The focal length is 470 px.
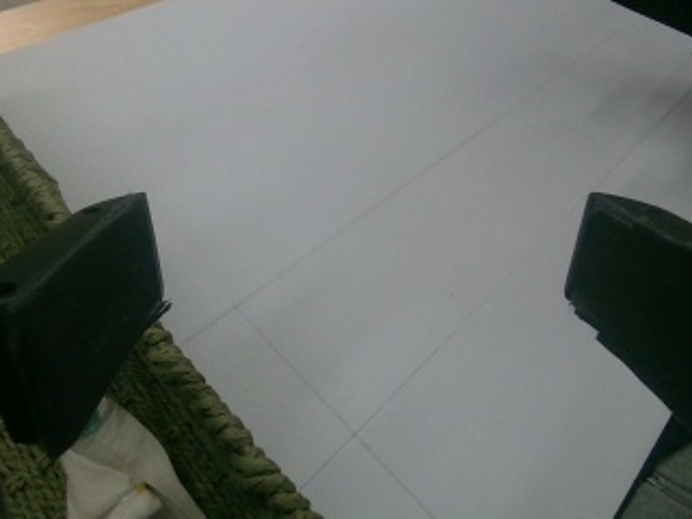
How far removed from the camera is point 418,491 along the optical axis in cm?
21.0

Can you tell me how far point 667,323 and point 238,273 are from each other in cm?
21.8

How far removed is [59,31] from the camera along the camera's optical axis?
1.272ft

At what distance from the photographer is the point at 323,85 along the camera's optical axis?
1.233 feet

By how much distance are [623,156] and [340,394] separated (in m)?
0.301

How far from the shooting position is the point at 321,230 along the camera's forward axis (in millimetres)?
289

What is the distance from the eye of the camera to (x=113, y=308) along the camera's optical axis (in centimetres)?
7.5

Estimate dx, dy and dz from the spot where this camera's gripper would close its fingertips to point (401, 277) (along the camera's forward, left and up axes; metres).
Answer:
(0.169, -0.031, -0.015)

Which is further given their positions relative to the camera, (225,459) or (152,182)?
(152,182)

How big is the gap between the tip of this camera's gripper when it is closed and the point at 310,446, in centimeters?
14.1

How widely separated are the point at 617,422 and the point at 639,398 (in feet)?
0.070

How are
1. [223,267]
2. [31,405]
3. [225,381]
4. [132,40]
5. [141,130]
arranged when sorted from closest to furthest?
[31,405] → [225,381] → [223,267] → [141,130] → [132,40]

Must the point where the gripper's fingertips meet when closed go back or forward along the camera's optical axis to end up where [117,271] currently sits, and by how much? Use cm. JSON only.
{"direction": "back", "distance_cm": 3.1}

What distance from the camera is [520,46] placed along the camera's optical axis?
0.449 m

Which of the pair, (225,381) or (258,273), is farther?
(258,273)

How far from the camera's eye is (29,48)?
0.359 metres

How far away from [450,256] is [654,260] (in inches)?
8.50

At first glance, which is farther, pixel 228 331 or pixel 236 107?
pixel 236 107

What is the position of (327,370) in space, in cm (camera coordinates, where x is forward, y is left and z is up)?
(23.7, 0.9, -5.6)

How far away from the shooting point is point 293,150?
0.327 metres

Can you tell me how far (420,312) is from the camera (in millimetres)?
265

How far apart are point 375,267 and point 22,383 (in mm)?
227

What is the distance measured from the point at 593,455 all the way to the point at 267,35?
0.390 m

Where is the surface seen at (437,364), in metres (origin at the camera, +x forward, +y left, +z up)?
(0.248, -0.048, -0.055)

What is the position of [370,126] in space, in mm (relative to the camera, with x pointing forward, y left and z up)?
(354, -18, 100)

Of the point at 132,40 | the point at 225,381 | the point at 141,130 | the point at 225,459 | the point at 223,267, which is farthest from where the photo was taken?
the point at 132,40

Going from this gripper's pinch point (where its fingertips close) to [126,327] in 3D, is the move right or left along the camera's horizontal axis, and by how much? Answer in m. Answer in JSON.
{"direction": "left", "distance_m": 0.039}
